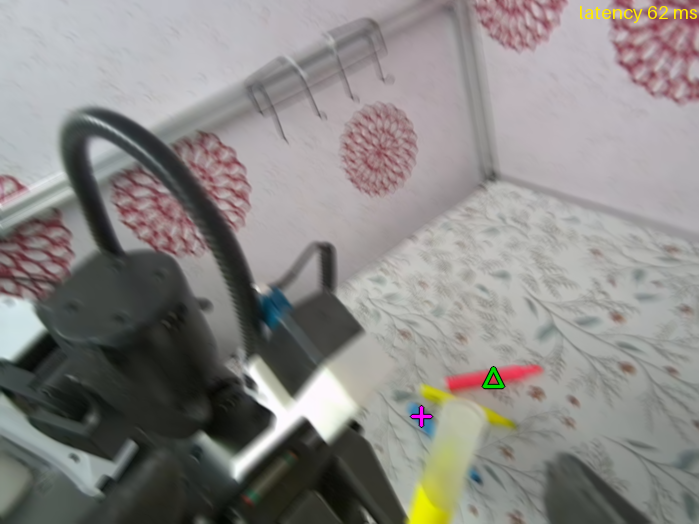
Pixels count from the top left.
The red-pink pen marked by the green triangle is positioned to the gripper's right.
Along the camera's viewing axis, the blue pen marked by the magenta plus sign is 47.9 cm out.
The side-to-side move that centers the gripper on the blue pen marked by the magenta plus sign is 7.4 cm to the right.
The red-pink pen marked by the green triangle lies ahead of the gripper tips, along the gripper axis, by 30.8 cm.
